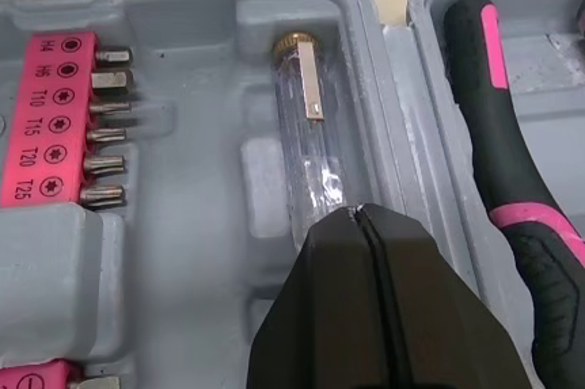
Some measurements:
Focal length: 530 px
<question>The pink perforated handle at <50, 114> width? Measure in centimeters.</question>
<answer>1.7 centimeters</answer>
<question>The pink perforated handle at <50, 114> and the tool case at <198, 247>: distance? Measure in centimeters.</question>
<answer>4.5 centimeters</answer>
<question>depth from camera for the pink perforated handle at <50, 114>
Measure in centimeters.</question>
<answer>11.9 centimeters</answer>
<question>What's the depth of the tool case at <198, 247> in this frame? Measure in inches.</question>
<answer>4.5 inches</answer>
